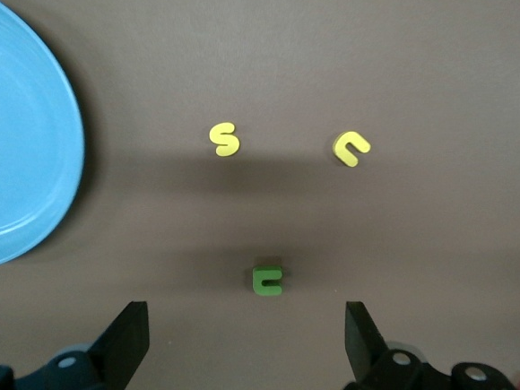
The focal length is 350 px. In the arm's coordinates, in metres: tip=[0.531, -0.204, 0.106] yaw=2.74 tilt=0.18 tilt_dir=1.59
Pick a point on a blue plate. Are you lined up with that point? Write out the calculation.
Blue plate: pixel (30, 118)
Spot straight below the gripper: (245, 219)
Error right in the image ≈ -0.151 m
Error up in the image ≈ 0.084 m
Image right, in the arm's axes = (cos(yaw), sin(yaw)) = (cos(2.74), sin(2.74)) = (-0.920, 0.391)
Image up, in the arm's axes = (-sin(yaw), cos(yaw)) = (-0.391, -0.920)
Move = error right × image right + error up × image up = -0.151 × (-0.920, 0.391) + 0.084 × (-0.391, -0.920) = (0.106, -0.136) m
Goal = tip + move = (0.531, -0.204) + (0.106, -0.136) = (0.637, -0.340) m
Distance to move = √(0.106² + (-0.136)²) = 0.172 m
Lined up (within 0.02 m)? 0.172 ≥ 0.02, so no
